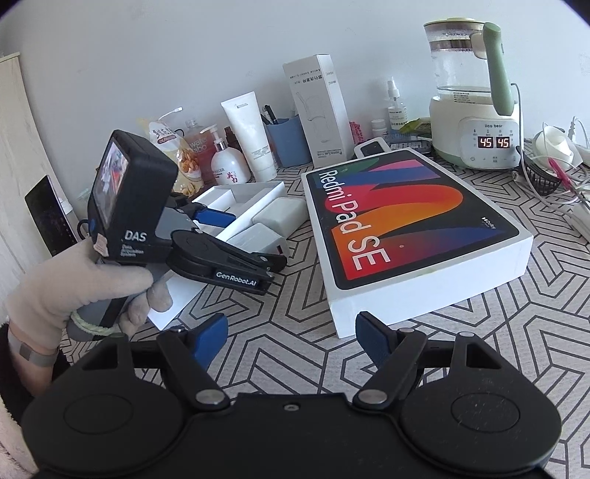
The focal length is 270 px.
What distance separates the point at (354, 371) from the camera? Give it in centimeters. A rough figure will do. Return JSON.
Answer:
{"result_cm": 17}
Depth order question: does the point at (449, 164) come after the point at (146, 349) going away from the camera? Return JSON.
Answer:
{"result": true}
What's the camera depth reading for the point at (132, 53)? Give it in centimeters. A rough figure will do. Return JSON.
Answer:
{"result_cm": 51}
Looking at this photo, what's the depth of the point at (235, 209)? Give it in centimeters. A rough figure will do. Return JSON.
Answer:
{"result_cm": 46}
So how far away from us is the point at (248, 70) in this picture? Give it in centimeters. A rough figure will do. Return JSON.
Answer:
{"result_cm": 51}
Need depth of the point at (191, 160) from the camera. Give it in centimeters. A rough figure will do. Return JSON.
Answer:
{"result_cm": 55}
